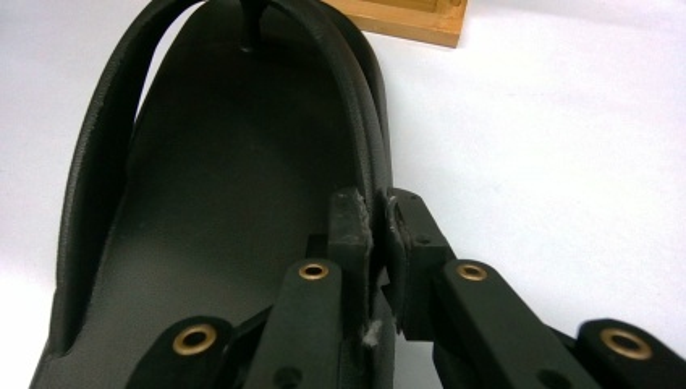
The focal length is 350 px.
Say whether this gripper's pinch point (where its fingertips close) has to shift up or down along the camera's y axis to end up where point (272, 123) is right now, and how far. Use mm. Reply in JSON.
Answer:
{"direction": "up", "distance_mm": 42}

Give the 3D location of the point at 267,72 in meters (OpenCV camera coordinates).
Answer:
(-0.041, -0.067, 0.194)

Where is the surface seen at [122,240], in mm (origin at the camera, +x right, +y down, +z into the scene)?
(-96, 20, 152)

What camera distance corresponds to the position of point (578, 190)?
0.163 metres

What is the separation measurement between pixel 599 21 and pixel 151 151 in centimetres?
30.4

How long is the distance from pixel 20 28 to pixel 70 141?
0.125 meters

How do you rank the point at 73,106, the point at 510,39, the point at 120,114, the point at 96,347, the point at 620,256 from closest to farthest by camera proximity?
the point at 96,347 < the point at 620,256 < the point at 120,114 < the point at 73,106 < the point at 510,39

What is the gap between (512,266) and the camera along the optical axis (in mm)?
141

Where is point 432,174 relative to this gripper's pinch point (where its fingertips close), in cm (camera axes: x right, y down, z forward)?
(3.4, -1.6, 5.5)

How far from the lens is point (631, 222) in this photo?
15.4cm

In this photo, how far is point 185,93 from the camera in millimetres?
191

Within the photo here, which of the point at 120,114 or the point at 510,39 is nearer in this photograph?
the point at 120,114

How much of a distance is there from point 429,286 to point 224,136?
13.7 centimetres

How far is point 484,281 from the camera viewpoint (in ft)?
0.218

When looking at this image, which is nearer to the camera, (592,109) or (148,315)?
(148,315)

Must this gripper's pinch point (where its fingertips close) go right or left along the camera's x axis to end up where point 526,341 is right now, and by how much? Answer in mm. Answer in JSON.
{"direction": "right", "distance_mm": 18}

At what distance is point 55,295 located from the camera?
0.404ft

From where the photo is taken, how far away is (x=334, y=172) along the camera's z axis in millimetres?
162

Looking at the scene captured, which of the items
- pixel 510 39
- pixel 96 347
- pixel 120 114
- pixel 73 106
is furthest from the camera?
pixel 510 39

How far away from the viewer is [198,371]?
0.050 meters

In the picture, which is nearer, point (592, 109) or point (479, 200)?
point (479, 200)

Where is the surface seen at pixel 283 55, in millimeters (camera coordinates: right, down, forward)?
(-33, -78, 199)

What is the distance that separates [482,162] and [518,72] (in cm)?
8.2

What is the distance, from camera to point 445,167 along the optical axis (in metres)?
0.170

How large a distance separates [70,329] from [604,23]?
34.9 centimetres

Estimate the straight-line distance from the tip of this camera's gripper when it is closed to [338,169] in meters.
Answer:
0.054

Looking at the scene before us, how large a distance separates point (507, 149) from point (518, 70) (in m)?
0.070
